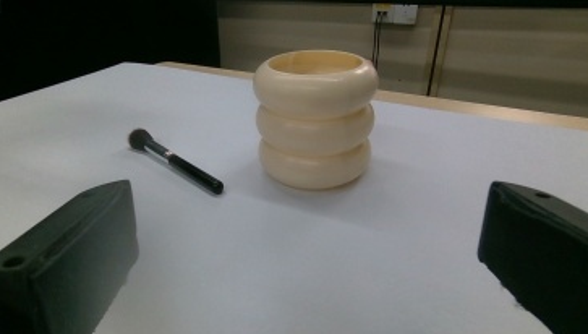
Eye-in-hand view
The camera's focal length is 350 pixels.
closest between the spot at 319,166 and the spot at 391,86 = spot at 319,166
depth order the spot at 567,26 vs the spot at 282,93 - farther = spot at 567,26
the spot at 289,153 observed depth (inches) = 11.4
